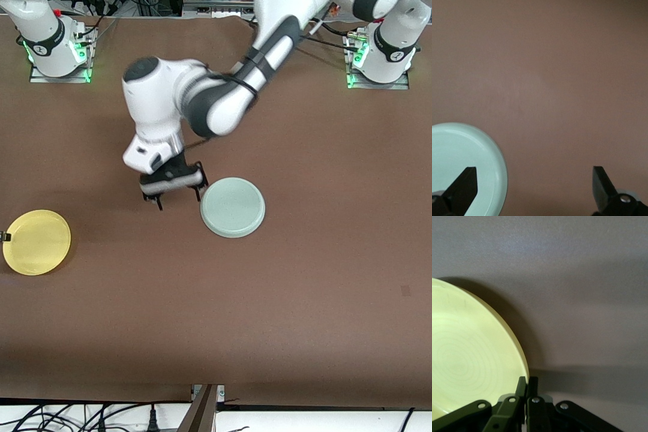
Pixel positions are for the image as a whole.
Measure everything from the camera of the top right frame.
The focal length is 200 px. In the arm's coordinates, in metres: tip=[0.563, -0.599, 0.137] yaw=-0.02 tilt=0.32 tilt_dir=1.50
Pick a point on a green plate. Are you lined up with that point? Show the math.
Green plate: pixel (444, 168)
Where the gripper would land: (539, 157)
Error right in the image ≈ -0.142 m
Error up in the image ≈ -0.012 m
Image right, in the arm's axes = (cos(yaw), sin(yaw)) = (cos(-0.02), sin(-0.02)) = (1.000, -0.020)
Image up, in the arm's axes = (-sin(yaw), cos(yaw)) = (0.020, 1.000)
Move = error right × image right + error up × image up = -0.142 × (1.000, -0.020) + (-0.012) × (0.020, 1.000) = (-0.142, -0.009) m
Target = tip + move = (0.563, -0.599) + (-0.142, -0.009) = (0.421, -0.608) m
Distance to move = √((-0.142)² + (-0.009)²) = 0.142 m
Lined up (within 0.02 m)? 0.142 ≥ 0.02, so no
